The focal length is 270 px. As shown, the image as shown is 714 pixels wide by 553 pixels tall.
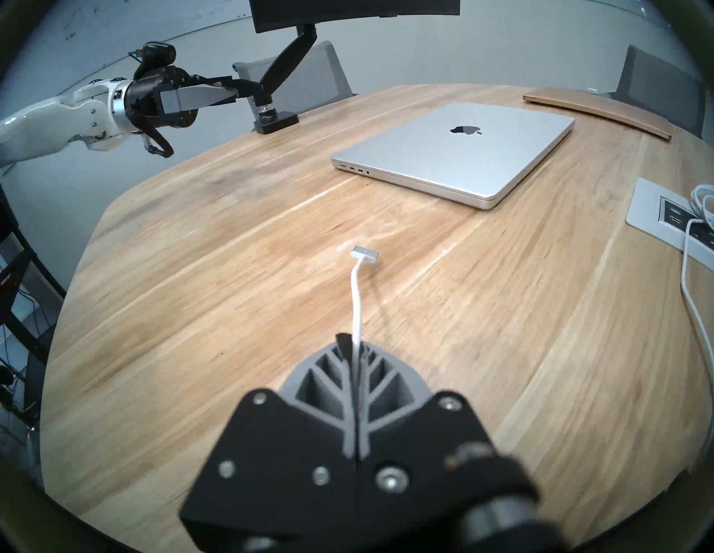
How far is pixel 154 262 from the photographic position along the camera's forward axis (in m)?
0.273

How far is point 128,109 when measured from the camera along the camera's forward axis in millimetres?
265

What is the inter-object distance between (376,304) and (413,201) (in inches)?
5.25

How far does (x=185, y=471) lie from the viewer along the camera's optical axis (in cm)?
11.6

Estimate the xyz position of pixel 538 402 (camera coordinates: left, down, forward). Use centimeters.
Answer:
(-8.7, 6.2, 11.4)

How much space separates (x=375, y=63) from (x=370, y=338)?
2.563m

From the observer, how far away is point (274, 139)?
1.844 feet

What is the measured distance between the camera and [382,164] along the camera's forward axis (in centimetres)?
30.8

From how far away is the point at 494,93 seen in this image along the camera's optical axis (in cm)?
57.7

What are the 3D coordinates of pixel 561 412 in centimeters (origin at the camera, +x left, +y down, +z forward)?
(-9.6, 6.5, 10.8)

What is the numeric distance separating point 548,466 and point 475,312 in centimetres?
8.8

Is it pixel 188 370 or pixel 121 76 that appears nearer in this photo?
pixel 188 370

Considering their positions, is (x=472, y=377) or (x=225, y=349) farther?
(x=225, y=349)

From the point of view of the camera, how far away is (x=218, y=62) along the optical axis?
1.424m

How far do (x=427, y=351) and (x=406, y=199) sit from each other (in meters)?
0.171

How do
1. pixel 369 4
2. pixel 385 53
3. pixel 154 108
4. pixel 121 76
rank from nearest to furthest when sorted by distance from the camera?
pixel 154 108 < pixel 369 4 < pixel 121 76 < pixel 385 53

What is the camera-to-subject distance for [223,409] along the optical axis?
14.0 cm

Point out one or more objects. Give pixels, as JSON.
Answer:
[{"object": "thin white charging cable", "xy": [356, 305]}]
